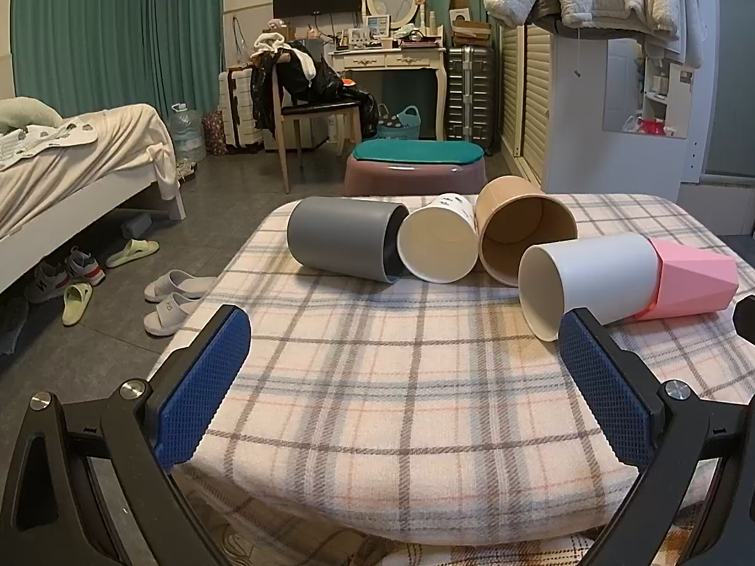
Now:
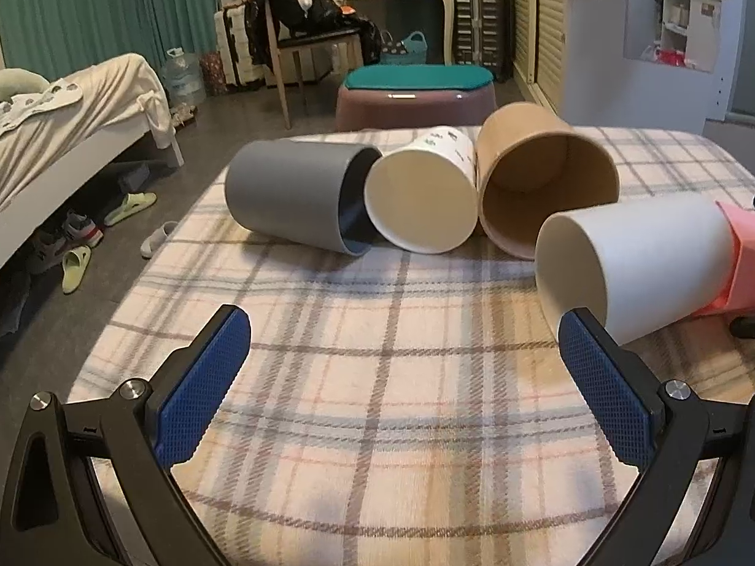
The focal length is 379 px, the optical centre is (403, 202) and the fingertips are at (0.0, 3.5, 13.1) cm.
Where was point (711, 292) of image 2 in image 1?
[645, 299]
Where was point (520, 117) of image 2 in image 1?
[509, 186]
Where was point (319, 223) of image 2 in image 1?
[365, 259]
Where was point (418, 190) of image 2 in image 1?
[435, 237]
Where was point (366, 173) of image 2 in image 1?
[400, 224]
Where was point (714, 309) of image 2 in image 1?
[650, 312]
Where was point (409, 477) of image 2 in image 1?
[441, 416]
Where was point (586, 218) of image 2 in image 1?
[553, 249]
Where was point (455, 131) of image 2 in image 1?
[459, 197]
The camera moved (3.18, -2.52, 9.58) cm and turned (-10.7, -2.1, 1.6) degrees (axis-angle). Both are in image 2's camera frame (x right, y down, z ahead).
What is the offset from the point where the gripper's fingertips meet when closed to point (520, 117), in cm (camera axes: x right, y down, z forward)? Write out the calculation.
In image 1: (509, 186)
Lens distortion: small
Corrected for the turn = (509, 186) rotated by (10.7, 2.1, -1.6) degrees = (526, 110)
Disparity in y = 110 - 117 = -7 px, too small to triangulate
Depth ~ 23.4 cm
Right of the camera ~ 7.6 cm
Down from the camera ~ -5.5 cm
From the fingertips = (right, down, depth) - fingertips = (7.6, -5.5, 23.4) - (0.0, 3.5, 13.1) = (7.6, -9.0, 10.3) cm
Between the fingers? no
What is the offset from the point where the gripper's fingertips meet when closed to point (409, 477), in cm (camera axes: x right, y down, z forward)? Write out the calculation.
In image 1: (441, 416)
Lens distortion: too large to triangulate
Depth ~ 12.7 cm
Right of the camera ~ 0.2 cm
Down from the camera ~ 11.5 cm
From the fingertips = (right, down, depth) - fingertips = (0.2, 11.5, 12.7) - (0.0, 3.5, 13.1) = (0.2, 8.0, -0.4) cm
Between the fingers? no
